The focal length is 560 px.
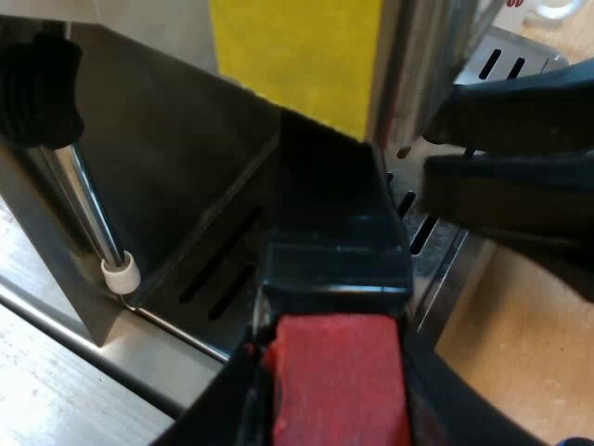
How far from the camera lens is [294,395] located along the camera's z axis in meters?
0.081

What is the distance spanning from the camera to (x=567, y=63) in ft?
1.261

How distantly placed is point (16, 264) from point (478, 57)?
1.003 ft

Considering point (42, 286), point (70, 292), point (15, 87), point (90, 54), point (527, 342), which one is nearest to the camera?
point (15, 87)

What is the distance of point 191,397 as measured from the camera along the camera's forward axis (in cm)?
8.6

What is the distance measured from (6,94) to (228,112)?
0.127m

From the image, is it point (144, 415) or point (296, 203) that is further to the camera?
point (144, 415)

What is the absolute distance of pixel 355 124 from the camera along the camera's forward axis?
0.278ft

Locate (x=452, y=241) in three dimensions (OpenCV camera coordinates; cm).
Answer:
(7.5, 0.2, 28.5)

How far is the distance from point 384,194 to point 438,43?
0.031m

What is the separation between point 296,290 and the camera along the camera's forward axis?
8.7 centimetres

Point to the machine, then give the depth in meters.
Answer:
[139,37], 0.100 meters

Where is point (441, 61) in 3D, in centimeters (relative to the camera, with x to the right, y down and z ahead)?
(1.9, -2.4, 7.8)

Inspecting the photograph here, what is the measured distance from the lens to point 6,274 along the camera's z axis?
266 millimetres

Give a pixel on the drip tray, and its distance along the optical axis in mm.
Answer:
(200, 311), 254 mm

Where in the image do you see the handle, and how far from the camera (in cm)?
(334,251), 9.1 cm

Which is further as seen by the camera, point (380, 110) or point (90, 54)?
point (90, 54)

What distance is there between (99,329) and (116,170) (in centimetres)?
7.6

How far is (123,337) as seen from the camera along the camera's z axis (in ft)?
0.816

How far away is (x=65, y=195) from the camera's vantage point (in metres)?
0.190
